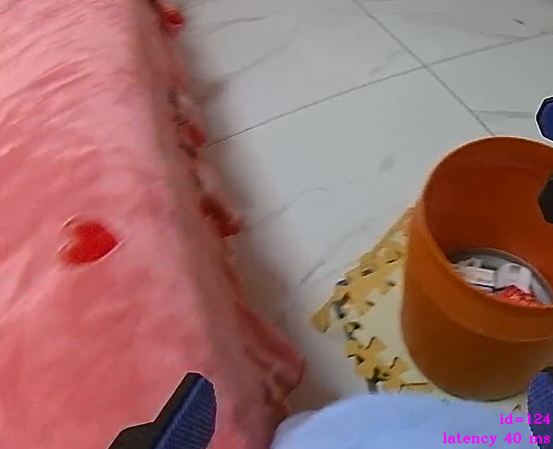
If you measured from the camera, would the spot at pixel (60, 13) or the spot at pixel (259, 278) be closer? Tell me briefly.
Looks like the spot at pixel (60, 13).
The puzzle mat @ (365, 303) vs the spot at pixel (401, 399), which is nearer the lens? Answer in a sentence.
It looks like the spot at pixel (401, 399) is nearer.
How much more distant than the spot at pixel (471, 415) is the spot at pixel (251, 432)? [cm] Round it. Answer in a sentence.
The spot at pixel (251, 432) sits 5 centimeters further back.
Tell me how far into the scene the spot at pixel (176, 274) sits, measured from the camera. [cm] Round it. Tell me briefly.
32 centimeters, roughly.
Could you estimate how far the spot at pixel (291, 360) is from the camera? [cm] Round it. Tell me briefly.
About 54 centimeters.
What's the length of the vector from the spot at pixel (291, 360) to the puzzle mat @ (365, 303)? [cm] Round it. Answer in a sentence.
It comes to 22 centimeters.
